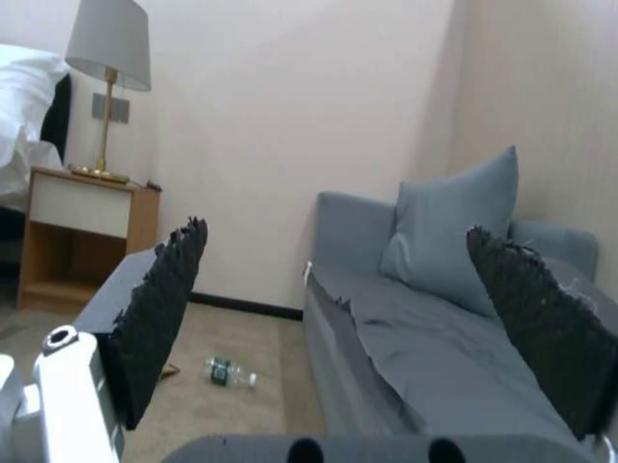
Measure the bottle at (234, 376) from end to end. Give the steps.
Physical size ≈ 17.8 cm
Opposite edges: (204, 365), (255, 384)
Size in the image = √((255 - 204)² + (384 - 365)²) = 54 px
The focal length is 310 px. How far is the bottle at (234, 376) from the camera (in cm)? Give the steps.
Depth = focal length · physical size / size in the image = 310 · 17.8 / 54 = 102.2 cm
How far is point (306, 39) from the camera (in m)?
1.756
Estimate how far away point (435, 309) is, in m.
1.038
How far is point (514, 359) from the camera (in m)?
0.718
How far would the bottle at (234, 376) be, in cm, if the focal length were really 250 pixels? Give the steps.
Depth = focal length · physical size / size in the image = 250 · 17.8 / 54 = 82.4 cm
